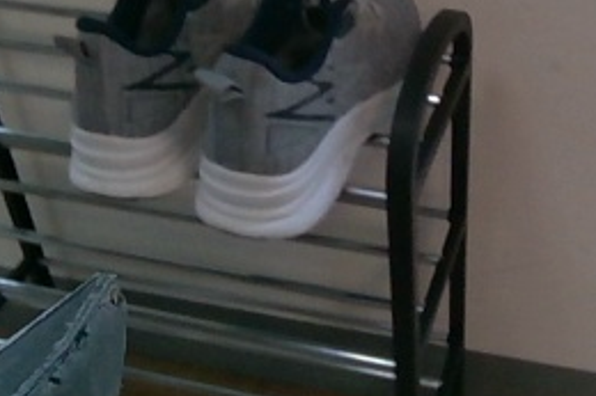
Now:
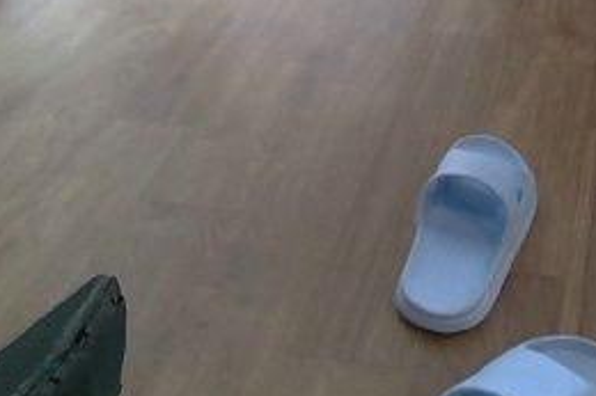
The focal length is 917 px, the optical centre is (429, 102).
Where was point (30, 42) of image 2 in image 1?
hidden
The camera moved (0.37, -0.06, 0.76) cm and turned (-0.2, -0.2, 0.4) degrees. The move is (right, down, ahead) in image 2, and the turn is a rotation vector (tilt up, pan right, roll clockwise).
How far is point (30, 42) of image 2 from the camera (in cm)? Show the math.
Same point in image 1: hidden, so can't triangulate
Depth ≈ 118.3 cm
